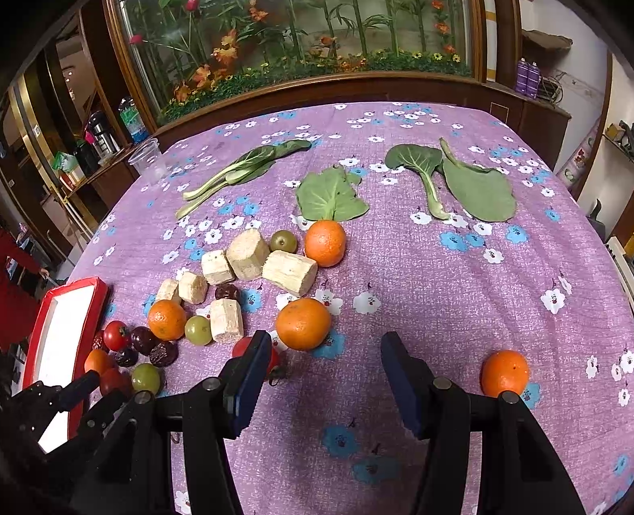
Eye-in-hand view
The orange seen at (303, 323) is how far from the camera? Around 0.145 meters.
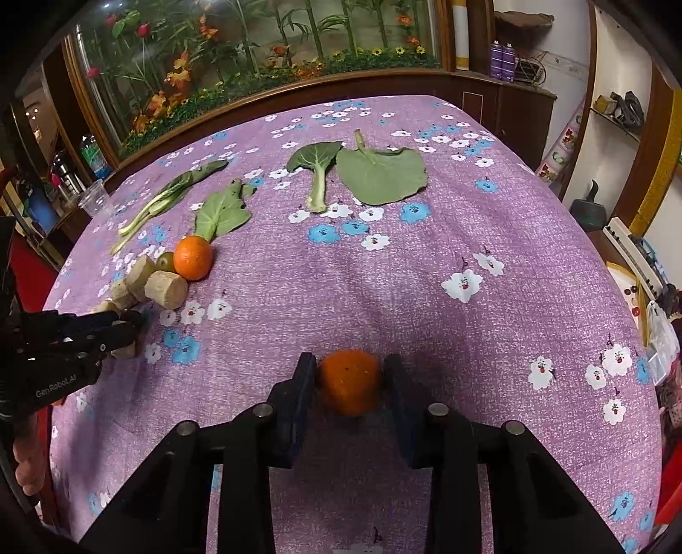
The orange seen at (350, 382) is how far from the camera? Around 0.111 meters.
